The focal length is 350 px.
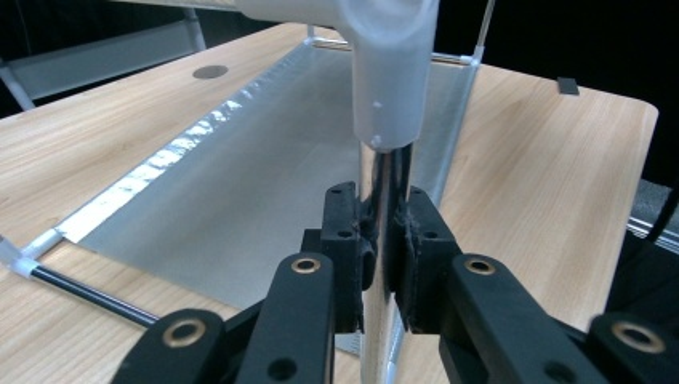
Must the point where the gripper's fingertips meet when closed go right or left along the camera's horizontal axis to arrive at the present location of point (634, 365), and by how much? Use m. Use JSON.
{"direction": "right", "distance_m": 0.033}

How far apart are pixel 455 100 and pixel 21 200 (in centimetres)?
45.0

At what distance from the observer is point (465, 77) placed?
0.466 m

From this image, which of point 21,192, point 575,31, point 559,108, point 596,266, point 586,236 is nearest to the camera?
point 596,266

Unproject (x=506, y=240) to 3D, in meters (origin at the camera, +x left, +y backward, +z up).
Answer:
(-0.122, -0.251, -0.036)

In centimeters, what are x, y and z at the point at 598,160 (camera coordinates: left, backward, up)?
(-24.2, -32.0, 2.9)

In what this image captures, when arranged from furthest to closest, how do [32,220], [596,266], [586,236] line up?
[32,220] → [586,236] → [596,266]

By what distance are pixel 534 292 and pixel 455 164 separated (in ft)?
0.450

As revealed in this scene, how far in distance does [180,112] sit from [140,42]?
1392mm

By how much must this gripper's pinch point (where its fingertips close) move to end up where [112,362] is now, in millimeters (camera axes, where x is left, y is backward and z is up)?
(137, -79, -89)

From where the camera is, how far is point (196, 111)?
41.3cm

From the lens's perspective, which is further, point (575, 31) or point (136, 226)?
point (575, 31)

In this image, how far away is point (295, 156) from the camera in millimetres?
337

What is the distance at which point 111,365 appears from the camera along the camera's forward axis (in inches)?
7.51

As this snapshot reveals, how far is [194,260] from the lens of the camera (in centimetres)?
24.4

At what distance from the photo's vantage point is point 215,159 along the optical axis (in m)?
0.336

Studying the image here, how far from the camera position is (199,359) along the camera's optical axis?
0.165ft

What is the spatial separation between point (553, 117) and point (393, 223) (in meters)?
0.385

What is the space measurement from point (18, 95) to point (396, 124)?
5.667ft

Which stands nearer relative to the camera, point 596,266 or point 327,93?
point 596,266

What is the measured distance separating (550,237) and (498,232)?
36 millimetres

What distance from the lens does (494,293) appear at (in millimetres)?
64

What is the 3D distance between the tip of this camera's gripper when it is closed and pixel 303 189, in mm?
191

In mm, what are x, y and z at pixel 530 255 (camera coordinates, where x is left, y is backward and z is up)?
(-134, -240, -44)

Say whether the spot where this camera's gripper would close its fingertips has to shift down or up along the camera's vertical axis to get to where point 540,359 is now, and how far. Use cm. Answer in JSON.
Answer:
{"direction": "down", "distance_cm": 1.7}

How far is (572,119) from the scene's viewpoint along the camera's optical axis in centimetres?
37.7

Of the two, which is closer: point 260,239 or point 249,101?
point 260,239
